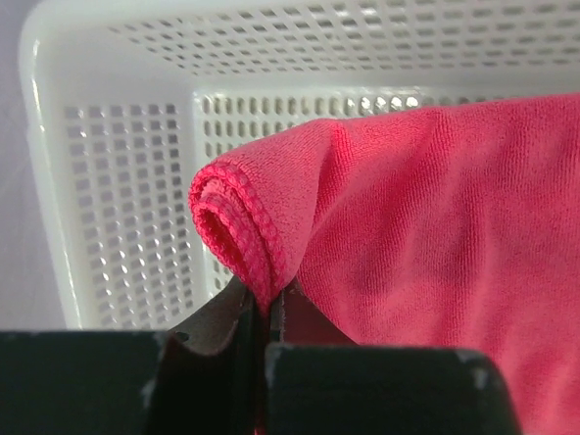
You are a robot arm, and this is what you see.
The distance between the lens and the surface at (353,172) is 0.161 m.
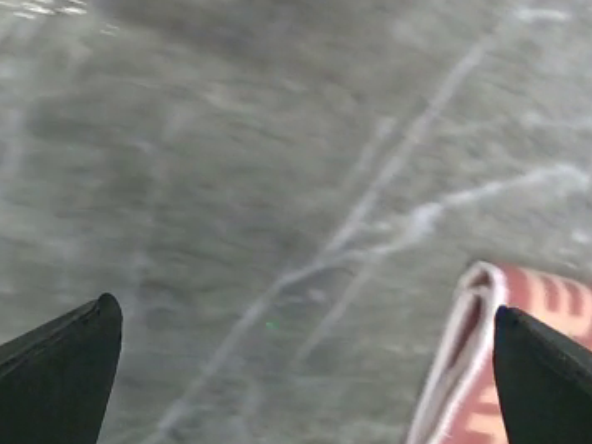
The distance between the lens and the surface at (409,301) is 0.284 m.
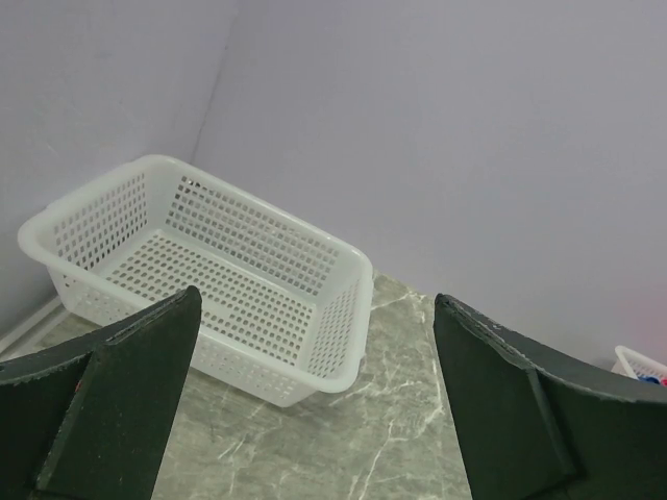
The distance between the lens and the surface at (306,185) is 0.732 m.
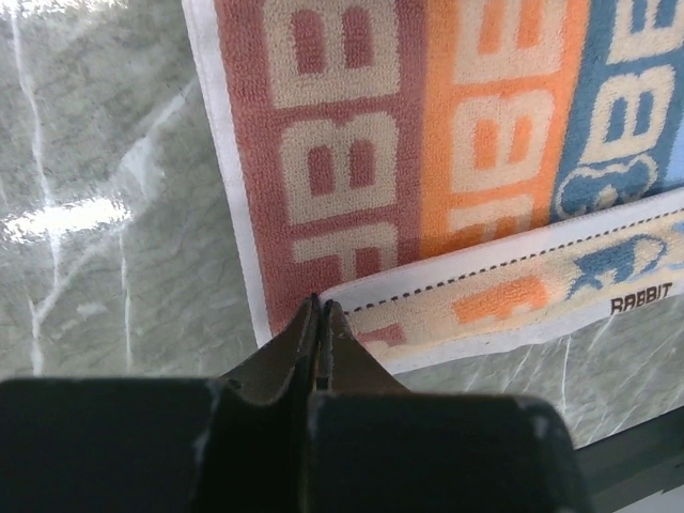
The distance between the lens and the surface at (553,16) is 0.140 m.
